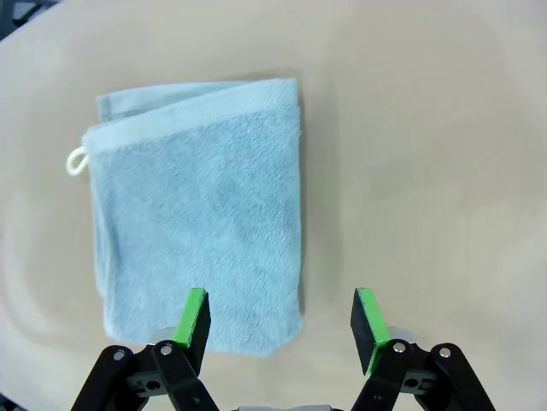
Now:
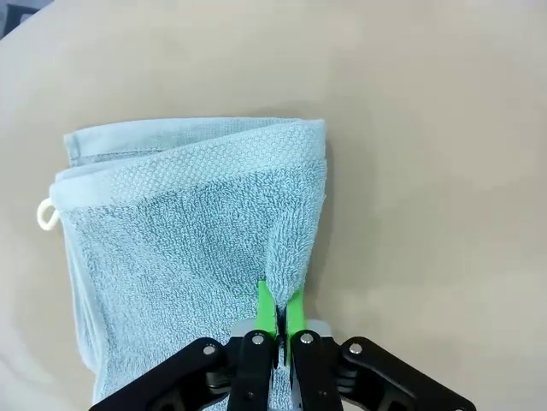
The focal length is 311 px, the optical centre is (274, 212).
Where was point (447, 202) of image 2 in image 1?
[391, 139]
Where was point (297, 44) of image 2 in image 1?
[279, 29]
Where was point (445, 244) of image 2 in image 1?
[392, 171]
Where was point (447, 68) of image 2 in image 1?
[389, 43]
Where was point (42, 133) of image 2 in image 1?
[71, 98]
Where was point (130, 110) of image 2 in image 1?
[152, 77]
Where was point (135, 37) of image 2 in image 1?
[156, 22]
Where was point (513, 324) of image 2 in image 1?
[461, 245]
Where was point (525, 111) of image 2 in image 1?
[455, 73]
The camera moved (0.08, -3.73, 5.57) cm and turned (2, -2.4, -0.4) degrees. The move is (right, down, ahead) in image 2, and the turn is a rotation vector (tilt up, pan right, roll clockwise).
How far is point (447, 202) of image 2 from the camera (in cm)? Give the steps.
Same point in image 1: (391, 139)
Lens distortion: too large to triangulate
Estimated depth ≈ 14.2 cm
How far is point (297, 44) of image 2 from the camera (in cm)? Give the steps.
Same point in image 1: (279, 29)
Lens distortion: too large to triangulate
Estimated depth ≈ 14.3 cm
